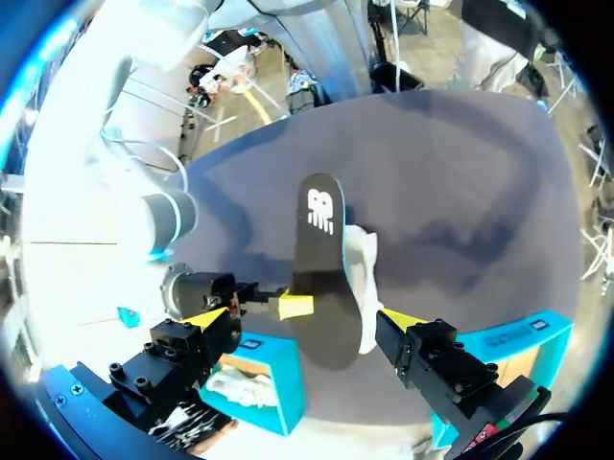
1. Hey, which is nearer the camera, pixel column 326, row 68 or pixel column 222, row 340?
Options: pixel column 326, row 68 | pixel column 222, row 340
pixel column 222, row 340
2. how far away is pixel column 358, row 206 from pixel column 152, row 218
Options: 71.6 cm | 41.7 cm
41.7 cm
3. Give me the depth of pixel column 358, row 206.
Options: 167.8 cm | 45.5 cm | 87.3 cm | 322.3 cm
45.5 cm
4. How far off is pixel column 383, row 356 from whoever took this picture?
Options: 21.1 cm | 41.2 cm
41.2 cm
